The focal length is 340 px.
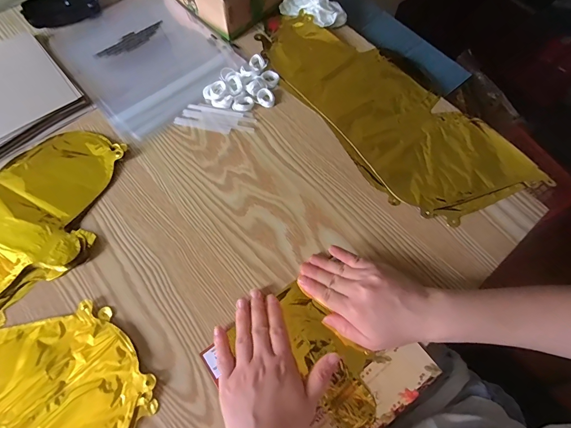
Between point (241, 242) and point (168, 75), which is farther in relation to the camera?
point (168, 75)

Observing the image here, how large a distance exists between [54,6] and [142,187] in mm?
365

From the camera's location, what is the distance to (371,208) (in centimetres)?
43.2

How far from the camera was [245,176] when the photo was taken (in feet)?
1.470

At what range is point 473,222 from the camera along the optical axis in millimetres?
426

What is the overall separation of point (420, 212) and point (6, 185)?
52.8cm

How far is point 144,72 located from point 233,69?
5.37 inches

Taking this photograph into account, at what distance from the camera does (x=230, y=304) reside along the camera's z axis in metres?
0.385

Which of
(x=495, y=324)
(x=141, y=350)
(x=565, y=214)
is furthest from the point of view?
(x=565, y=214)

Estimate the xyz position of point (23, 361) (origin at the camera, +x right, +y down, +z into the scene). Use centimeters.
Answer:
(-26.9, 15.1, 35.9)

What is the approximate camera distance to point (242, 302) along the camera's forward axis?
1.228 feet

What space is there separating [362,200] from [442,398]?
28.9 cm

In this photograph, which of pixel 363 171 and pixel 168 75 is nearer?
pixel 363 171

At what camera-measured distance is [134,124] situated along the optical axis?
18.89 inches

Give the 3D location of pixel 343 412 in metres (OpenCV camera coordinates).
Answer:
(0.058, 0.196, 0.341)

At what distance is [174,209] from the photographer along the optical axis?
16.94 inches

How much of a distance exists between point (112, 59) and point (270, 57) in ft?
0.807

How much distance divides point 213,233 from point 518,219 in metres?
0.389

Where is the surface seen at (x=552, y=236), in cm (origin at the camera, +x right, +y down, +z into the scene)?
(67.5, 5.7, 83.8)

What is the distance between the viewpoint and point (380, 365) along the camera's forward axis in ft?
1.171

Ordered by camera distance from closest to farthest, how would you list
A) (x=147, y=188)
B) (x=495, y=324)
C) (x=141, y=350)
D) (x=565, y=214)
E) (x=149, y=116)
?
(x=495, y=324), (x=141, y=350), (x=147, y=188), (x=149, y=116), (x=565, y=214)

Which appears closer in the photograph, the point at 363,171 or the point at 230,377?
the point at 230,377

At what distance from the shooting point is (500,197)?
444 mm
